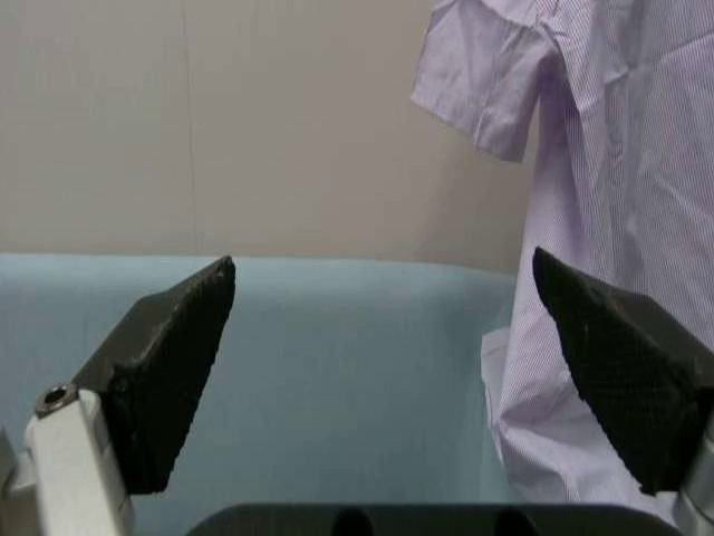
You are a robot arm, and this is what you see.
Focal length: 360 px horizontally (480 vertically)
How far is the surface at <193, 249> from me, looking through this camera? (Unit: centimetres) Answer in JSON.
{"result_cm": 75.8}

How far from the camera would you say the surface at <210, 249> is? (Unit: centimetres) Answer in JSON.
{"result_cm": 75.8}

